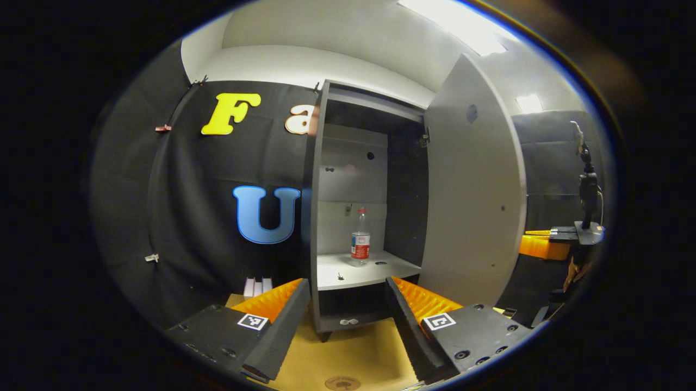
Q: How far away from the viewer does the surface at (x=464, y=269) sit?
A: 33.7 cm.
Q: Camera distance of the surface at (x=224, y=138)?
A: 67.0 cm.
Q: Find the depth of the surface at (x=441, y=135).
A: 44.2 cm.
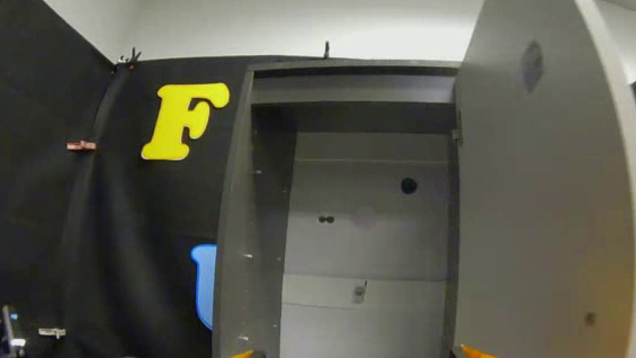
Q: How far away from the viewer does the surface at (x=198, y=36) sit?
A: 128.0 cm.
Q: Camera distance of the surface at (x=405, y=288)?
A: 65.6 cm.
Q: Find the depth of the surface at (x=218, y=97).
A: 110.4 cm.
